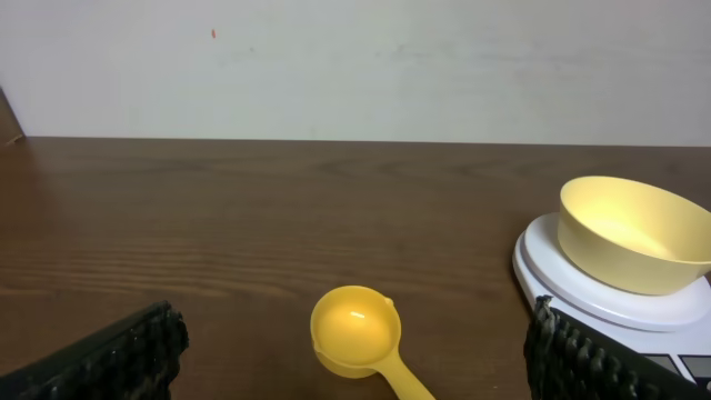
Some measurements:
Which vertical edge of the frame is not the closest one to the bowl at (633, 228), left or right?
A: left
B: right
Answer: A
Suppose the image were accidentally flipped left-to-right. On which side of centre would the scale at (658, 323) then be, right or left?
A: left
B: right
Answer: A
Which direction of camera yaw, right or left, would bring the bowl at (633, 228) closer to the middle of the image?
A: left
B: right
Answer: B
